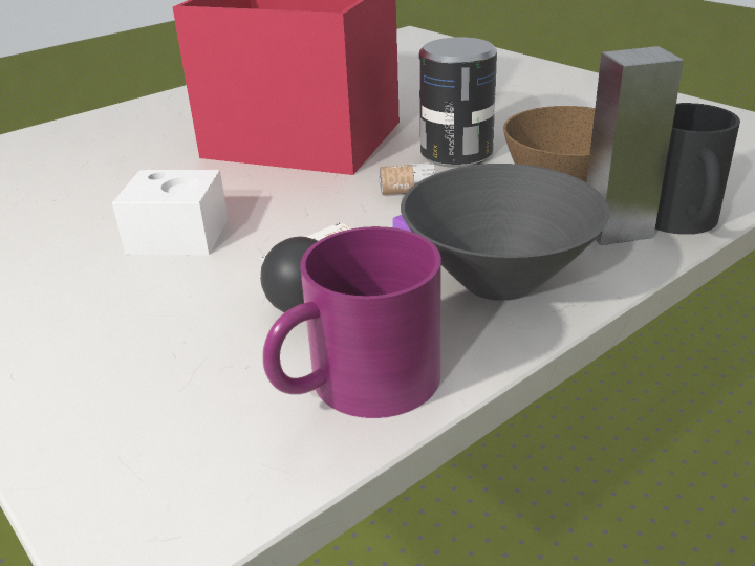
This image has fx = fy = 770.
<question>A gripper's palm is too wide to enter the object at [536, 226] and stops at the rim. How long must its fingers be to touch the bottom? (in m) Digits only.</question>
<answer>0.06</answer>
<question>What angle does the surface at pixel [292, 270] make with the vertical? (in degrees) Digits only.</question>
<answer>40</answer>
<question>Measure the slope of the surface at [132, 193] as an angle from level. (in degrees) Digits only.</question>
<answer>0</answer>
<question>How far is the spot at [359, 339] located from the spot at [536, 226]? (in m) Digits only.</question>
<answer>0.23</answer>
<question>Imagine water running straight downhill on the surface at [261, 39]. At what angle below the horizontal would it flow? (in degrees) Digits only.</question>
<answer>90</answer>
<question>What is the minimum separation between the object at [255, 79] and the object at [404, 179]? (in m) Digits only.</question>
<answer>0.04</answer>
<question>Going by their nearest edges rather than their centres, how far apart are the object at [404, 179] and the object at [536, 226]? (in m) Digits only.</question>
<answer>0.09</answer>
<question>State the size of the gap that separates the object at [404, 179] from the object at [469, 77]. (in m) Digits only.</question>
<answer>0.04</answer>
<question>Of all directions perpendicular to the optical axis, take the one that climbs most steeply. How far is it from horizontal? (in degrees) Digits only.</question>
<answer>58</answer>
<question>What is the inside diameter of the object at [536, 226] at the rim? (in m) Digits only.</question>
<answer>0.14</answer>
